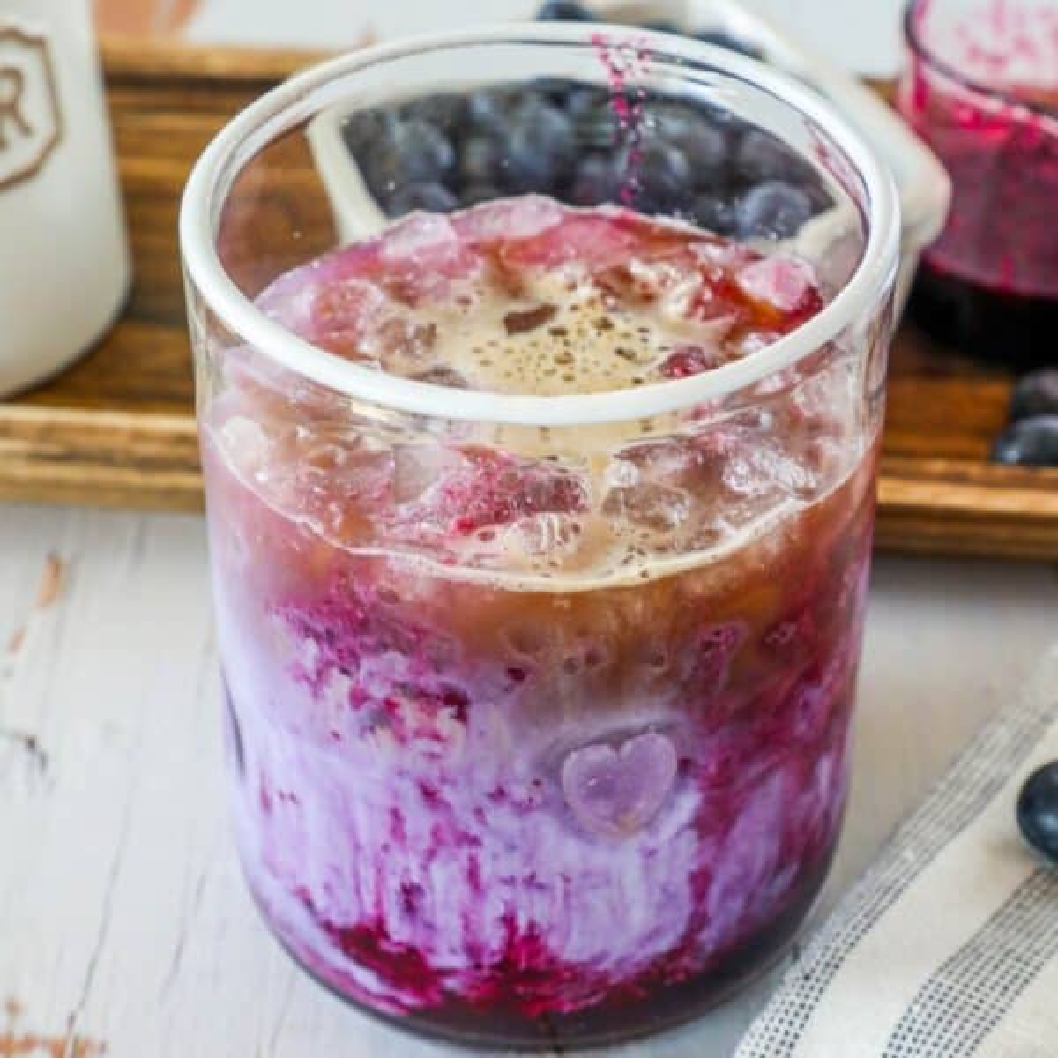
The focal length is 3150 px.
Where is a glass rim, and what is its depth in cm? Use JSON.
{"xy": [528, 404], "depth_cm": 35.0}
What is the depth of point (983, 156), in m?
0.556
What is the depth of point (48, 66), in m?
0.512
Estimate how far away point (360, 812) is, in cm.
39.1
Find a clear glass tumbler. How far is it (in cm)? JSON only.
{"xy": [535, 533], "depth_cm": 36.5}
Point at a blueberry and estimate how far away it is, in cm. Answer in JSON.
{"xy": [538, 147], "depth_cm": 44.6}
